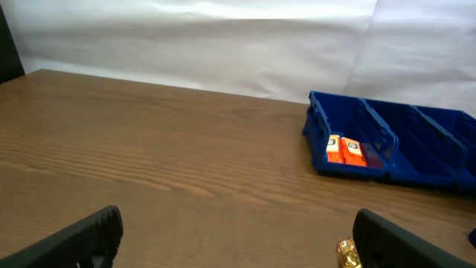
Q1. Along the approach axis only, how far from the fingertips to the gold-wrapped candy seen at 344,246?
A1. 12.0cm

Q2. For the fingers to point straight at the gold-wrapped candy seen at 344,246, how much horizontal and vertical travel is needed?
A2. 11.7cm right; 15.6cm down

